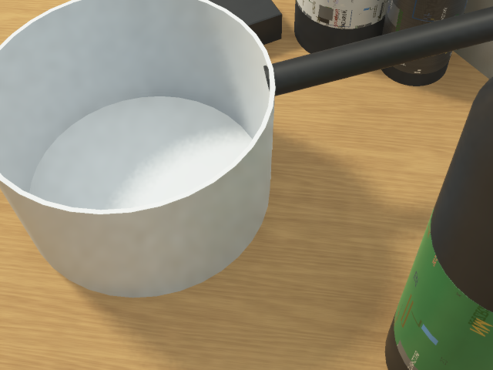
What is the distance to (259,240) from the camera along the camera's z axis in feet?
1.663

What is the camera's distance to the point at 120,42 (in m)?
0.537

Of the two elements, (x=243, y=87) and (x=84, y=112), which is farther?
(x=84, y=112)

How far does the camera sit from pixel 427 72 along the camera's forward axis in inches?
22.83

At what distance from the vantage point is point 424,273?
342mm

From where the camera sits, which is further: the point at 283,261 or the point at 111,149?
the point at 111,149

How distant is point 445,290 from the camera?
12.66 inches

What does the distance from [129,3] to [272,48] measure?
0.535 ft

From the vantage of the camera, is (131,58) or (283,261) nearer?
(283,261)

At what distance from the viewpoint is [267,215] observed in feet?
1.706

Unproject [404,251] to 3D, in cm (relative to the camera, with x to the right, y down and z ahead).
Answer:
(11.7, 4.9, 49.9)

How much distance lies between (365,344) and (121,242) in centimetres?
17.9

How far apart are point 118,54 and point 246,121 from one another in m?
0.117

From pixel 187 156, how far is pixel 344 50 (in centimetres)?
16.7

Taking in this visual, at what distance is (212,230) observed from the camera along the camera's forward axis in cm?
43.9

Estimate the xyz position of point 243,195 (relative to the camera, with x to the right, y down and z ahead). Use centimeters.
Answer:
(-0.2, 0.7, 44.1)

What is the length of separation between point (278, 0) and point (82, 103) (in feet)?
0.742

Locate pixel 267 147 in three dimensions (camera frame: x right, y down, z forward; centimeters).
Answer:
(1.4, -2.5, 45.1)

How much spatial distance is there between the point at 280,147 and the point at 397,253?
131 millimetres

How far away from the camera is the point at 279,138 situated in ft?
1.850

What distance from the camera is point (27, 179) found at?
530mm
